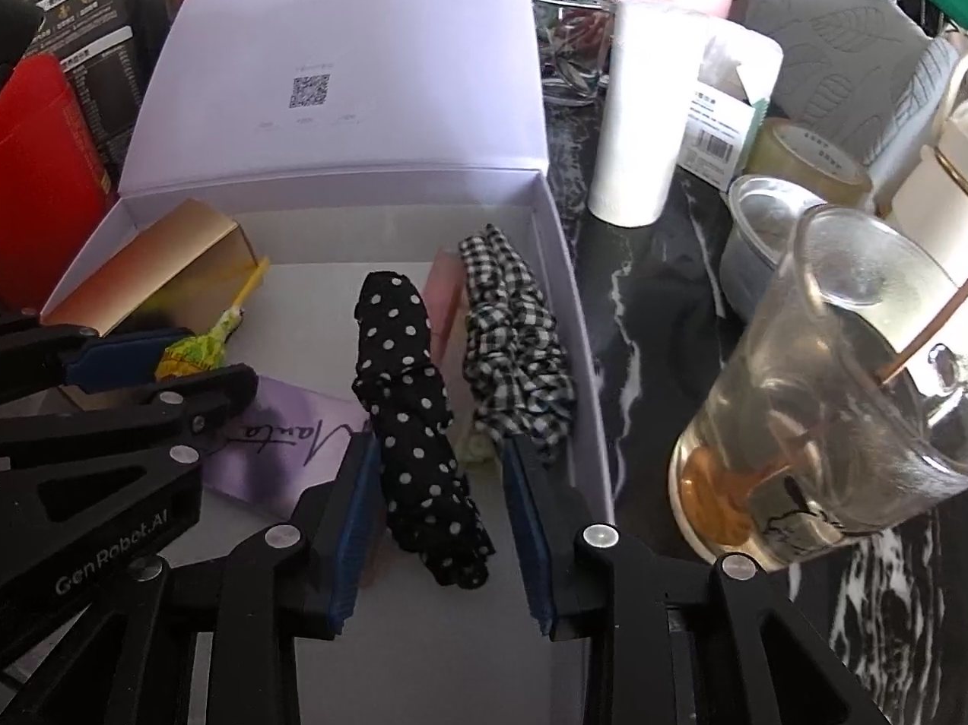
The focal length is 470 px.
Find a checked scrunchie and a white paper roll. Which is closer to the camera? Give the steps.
Checked scrunchie: pixel (512, 344), depth ≈ 14.2 cm
White paper roll: pixel (641, 116), depth ≈ 20.8 cm
Depths: 14.2 < 20.8
Answer: checked scrunchie
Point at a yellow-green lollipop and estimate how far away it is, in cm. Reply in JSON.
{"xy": [192, 356], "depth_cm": 14.6}
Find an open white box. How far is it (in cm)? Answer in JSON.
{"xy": [557, 276], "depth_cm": 16.4}
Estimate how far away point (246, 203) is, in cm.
21.0
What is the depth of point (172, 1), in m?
0.323
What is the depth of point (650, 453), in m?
0.168
